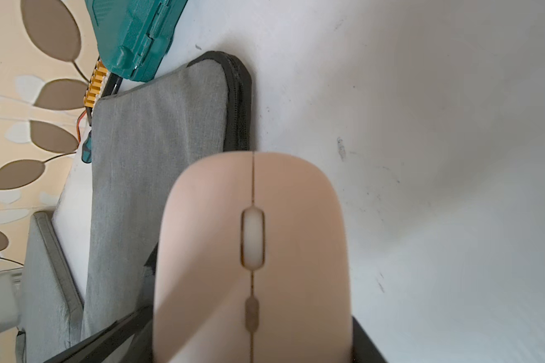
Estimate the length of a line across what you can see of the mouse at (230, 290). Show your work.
Actual size: about 5.0 cm
Edges: (154, 291), (350, 290)
Apparent size = sqrt((350 - 154)^2 + (291 - 290)^2) = 196 px
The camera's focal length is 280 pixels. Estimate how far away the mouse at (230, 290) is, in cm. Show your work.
Distance from the camera = focal length * actual size / apparent size = 280 * 5.0 / 196 = 7.1 cm
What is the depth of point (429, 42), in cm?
15.9
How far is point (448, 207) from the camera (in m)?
0.15
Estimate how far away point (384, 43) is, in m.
0.18
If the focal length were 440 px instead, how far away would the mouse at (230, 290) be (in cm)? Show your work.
Distance from the camera = focal length * actual size / apparent size = 440 * 5.0 / 196 = 11.2 cm
